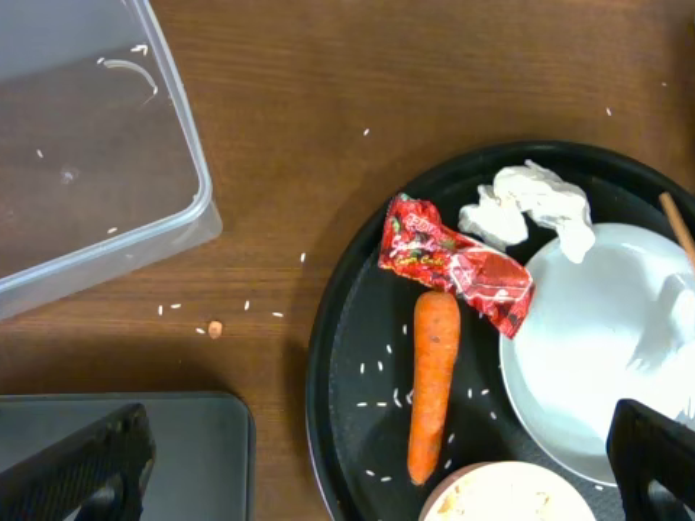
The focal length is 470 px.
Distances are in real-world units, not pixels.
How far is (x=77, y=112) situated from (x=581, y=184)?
0.383 metres

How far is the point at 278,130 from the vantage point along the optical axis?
0.361 m

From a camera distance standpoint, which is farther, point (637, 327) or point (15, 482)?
point (637, 327)

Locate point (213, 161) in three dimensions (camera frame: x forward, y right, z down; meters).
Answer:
(0.355, -0.097, -0.073)

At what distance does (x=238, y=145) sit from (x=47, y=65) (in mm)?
145

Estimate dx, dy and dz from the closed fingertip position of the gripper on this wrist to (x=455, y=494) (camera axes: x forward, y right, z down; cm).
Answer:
(19.5, 6.1, 11.3)

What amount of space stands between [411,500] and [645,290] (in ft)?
0.780

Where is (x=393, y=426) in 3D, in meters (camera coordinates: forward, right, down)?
(0.325, 0.032, 0.115)

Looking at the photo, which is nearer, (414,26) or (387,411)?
(387,411)

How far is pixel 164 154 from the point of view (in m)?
0.351

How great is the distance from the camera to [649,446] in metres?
0.078

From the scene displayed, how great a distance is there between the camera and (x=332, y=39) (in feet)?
1.237

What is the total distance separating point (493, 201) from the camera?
0.335 meters

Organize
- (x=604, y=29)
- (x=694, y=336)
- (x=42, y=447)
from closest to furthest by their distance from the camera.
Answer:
(x=42, y=447) < (x=694, y=336) < (x=604, y=29)

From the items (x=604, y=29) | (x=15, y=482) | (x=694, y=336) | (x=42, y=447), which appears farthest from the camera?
(x=604, y=29)

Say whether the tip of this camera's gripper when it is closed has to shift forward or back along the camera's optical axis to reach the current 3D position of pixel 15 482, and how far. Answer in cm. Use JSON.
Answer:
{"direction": "back", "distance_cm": 2.7}

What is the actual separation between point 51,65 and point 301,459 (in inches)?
13.05

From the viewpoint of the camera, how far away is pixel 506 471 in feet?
0.952

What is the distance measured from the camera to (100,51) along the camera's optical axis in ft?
1.172

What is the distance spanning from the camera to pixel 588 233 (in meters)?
0.325

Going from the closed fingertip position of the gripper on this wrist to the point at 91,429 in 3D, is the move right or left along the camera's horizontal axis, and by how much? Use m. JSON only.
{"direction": "left", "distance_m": 0.050}

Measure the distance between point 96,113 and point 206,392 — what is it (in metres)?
0.216

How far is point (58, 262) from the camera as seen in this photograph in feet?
0.770

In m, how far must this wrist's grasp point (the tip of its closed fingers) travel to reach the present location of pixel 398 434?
0.247

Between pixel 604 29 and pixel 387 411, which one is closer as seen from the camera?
pixel 387 411

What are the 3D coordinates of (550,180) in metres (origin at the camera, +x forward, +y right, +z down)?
(0.333, 0.149, -0.059)

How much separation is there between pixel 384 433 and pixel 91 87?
325mm
